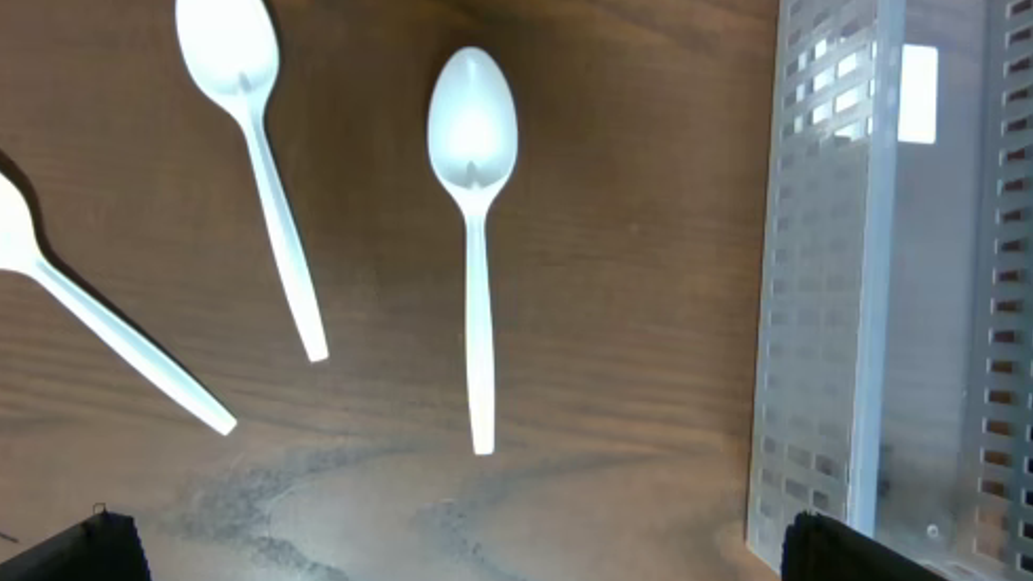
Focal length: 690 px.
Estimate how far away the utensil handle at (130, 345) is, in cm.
27.6
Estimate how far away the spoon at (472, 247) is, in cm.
29.1
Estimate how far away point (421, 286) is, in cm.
29.5
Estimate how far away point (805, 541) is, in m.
0.09
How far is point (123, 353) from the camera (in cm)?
28.0
